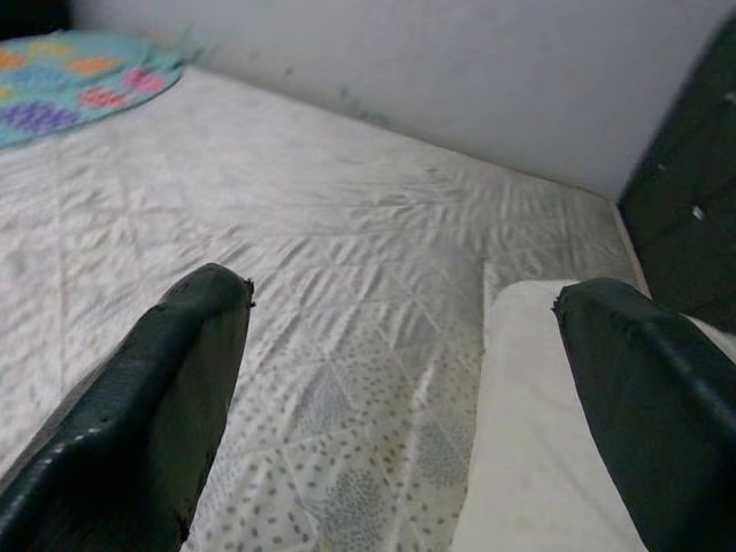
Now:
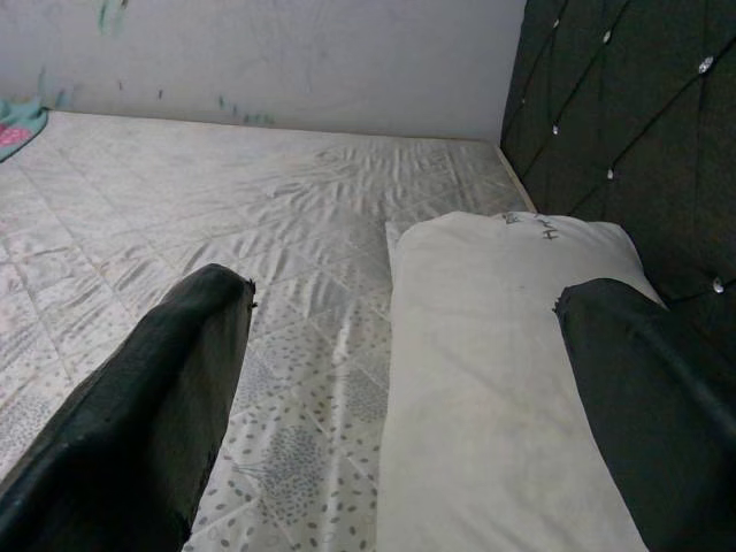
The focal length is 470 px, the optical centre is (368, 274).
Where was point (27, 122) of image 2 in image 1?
[164, 72]
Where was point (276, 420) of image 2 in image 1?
[346, 457]
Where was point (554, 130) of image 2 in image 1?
[696, 212]
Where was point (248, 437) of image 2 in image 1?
[316, 469]
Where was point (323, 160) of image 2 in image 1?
[432, 177]
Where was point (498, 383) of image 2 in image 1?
[613, 519]
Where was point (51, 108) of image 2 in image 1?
[188, 62]
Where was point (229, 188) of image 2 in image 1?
[336, 184]
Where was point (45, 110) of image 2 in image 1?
[182, 63]
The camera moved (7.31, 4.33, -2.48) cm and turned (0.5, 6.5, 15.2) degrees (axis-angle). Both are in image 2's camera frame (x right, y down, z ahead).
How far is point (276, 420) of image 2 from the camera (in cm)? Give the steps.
Match in image 1: (346, 457)
Lens distortion: small
Corrected for the turn = (346, 457) rotated by (-0.5, -6.5, -15.2) degrees = (343, 469)
Shift in x = 343 − 276 = 67 px
Pixels from centre = 343 − 368 = -25 px
Depth = (focal length × move right − pixels from centre × move ahead) ÷ shift = (470 × 7.31 − (-25) × (-2.48)) ÷ 67 = (3435.7 − 62) ÷ 67 = 3373.7 ÷ 67 = 50.4 cm
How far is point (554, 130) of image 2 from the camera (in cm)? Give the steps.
Match in image 1: (696, 212)
Lens distortion: small
Corrected for the turn = (696, 212) rotated by (-0.5, -6.5, -15.2) degrees = (598, 149)
Shift in x = 598 − 554 = 44 px
Pixels from centre = 598 − 368 = 230 px
Depth = (focal length × move right − pixels from centre × move ahead) ÷ shift = (470 × 7.31 − 230 × (-2.48)) ÷ 44 = (3435.7 − (-570.4)) ÷ 44 = 4006.1 ÷ 44 = 91.0 cm
